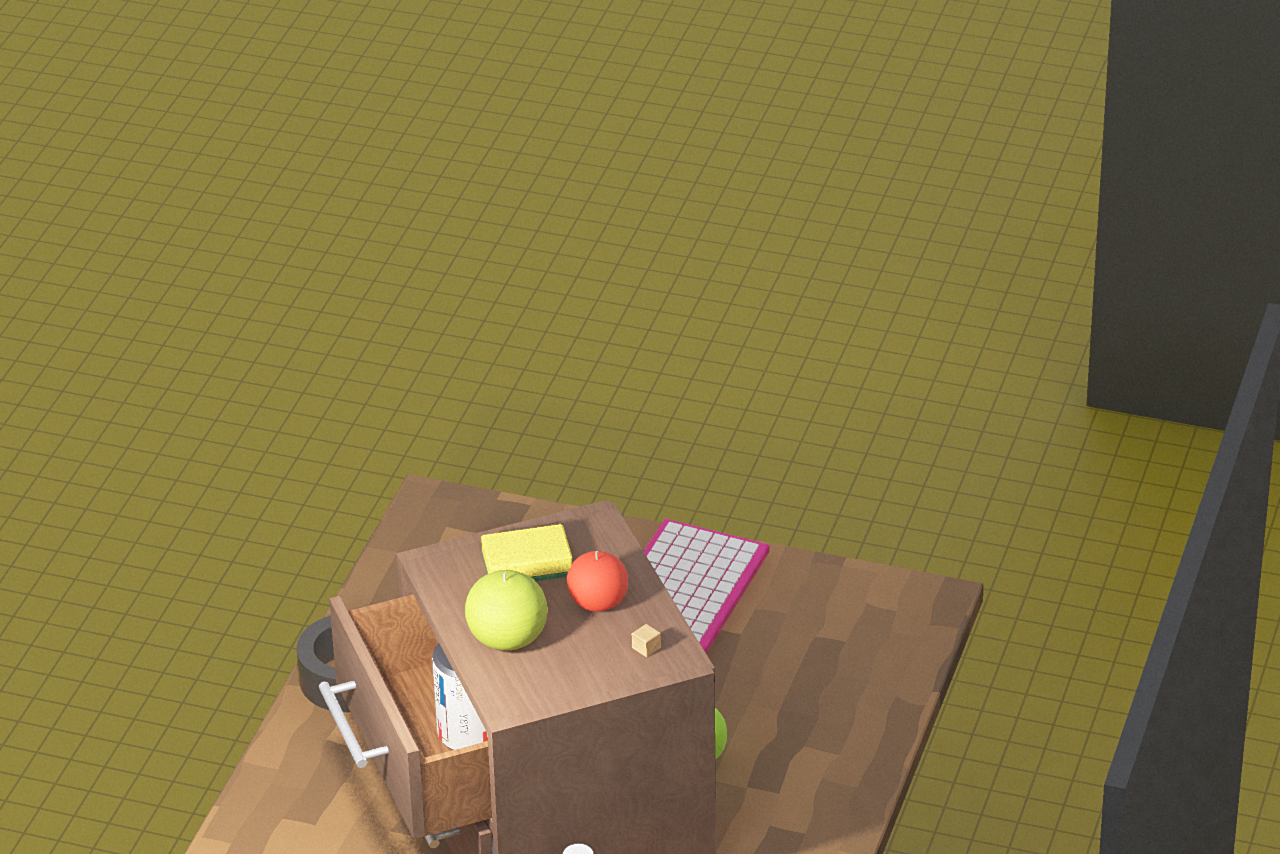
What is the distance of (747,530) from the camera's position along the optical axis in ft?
18.883

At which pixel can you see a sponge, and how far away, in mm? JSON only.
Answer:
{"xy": [529, 552], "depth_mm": 4235}

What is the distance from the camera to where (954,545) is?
225.25 inches

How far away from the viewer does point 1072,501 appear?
579.4 centimetres

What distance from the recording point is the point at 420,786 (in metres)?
4.095

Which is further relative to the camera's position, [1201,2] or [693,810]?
[1201,2]

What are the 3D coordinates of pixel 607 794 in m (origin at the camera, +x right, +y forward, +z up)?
(-0.033, 4.167, -0.373)

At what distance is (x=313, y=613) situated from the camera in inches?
221.66

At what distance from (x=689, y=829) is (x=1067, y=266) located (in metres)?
2.190

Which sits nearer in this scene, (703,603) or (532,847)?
(532,847)

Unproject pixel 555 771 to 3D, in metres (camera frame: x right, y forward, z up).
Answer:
(-0.085, 4.121, -0.345)

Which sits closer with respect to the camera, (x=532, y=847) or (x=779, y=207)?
(x=532, y=847)

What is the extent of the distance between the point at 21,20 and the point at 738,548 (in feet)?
8.416

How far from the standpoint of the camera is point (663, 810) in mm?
4210

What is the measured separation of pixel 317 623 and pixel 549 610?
1.468 feet

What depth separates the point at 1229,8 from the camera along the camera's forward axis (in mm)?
5488

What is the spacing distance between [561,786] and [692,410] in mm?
1885

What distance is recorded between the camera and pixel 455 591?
423.0cm
